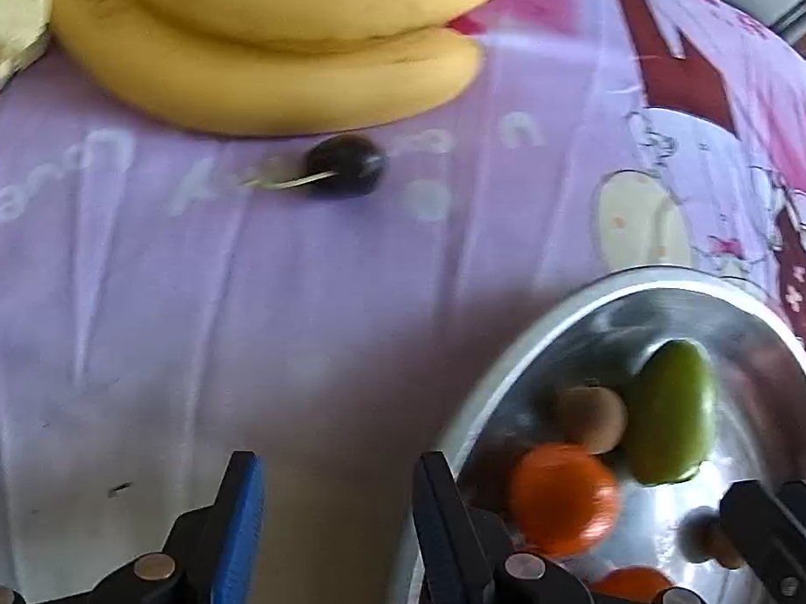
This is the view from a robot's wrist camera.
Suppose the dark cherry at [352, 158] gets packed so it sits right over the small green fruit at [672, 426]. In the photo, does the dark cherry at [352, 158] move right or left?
right
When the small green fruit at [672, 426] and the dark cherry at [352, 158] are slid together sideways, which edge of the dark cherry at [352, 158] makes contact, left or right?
right
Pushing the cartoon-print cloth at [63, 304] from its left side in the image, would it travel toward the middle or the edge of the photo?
the middle
